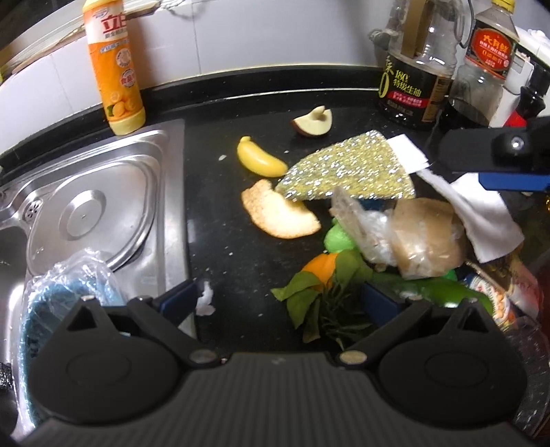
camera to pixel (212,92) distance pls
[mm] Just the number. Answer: 340
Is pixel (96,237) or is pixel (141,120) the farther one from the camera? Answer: pixel (141,120)
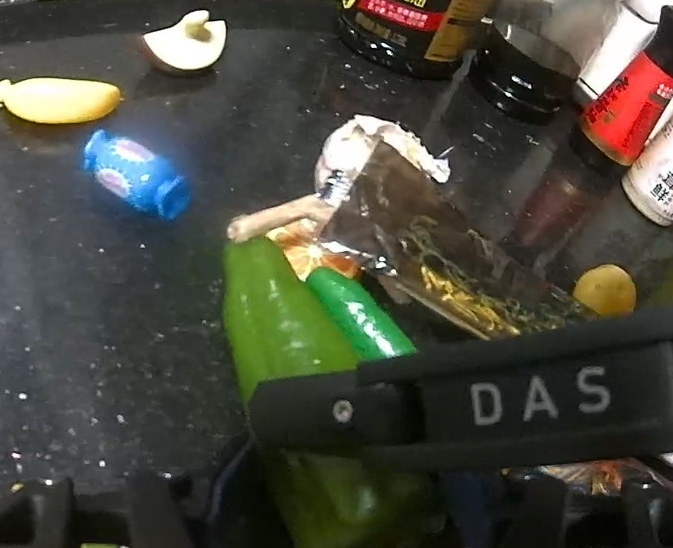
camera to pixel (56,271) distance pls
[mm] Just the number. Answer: 194
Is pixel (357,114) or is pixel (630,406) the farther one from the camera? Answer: pixel (357,114)
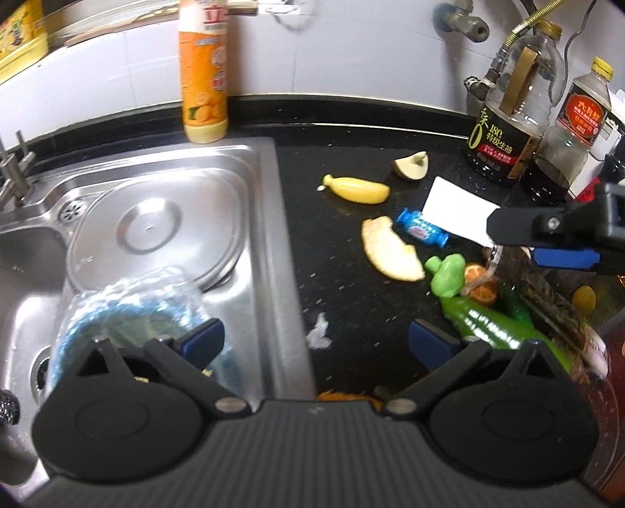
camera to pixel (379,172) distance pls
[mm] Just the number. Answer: 332
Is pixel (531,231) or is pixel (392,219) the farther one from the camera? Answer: pixel (392,219)
